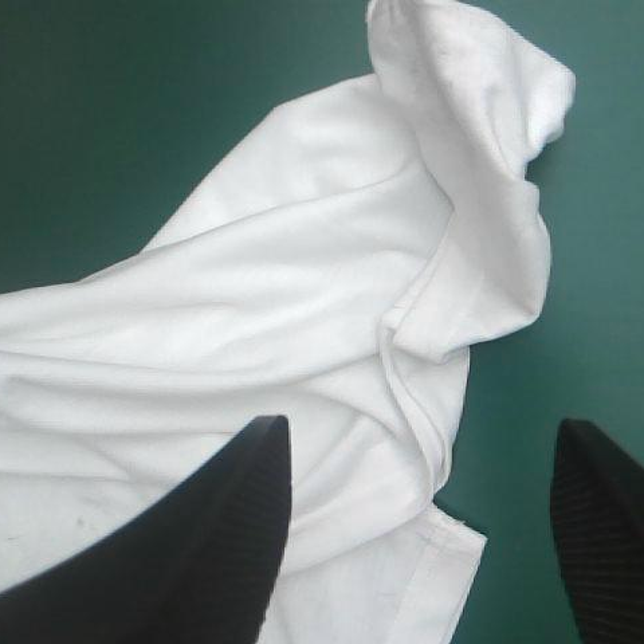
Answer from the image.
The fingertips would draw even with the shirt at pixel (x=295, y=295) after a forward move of 18 cm.
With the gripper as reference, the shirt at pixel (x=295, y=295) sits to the left.
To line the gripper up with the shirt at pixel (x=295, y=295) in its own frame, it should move 6 cm left and 4 cm down.
